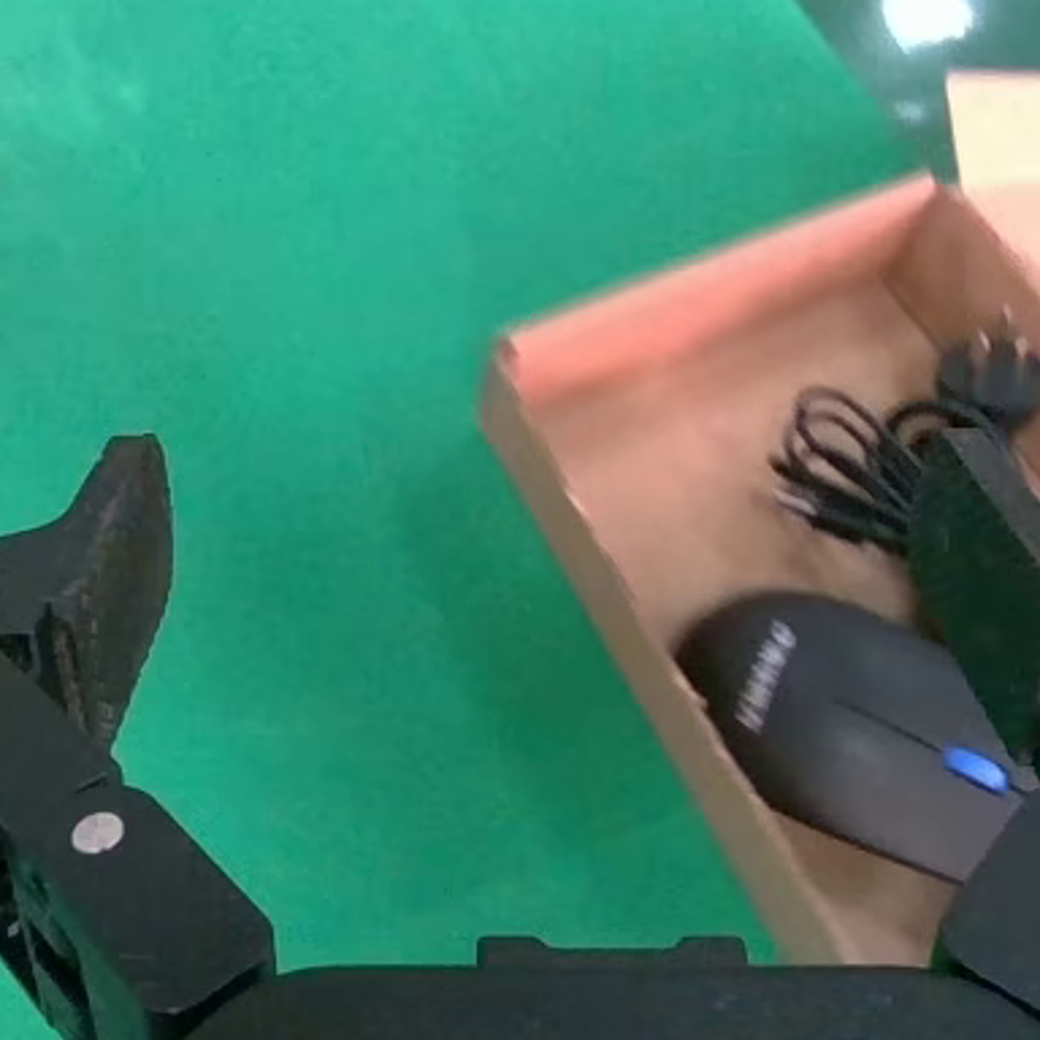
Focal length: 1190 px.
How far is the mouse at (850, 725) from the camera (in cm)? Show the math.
Actual size: about 6.1 cm
Endpoints: (802, 823), (900, 626)
Size in the image = sqrt((900 - 802)^2 + (823 - 626)^2) = 220 px
Depth = focal length * actual size / size in the image = 1190 * 6.1 / 220 = 33.0 cm
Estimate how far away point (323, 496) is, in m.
0.356
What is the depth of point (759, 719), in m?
0.317
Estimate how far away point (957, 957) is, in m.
0.070
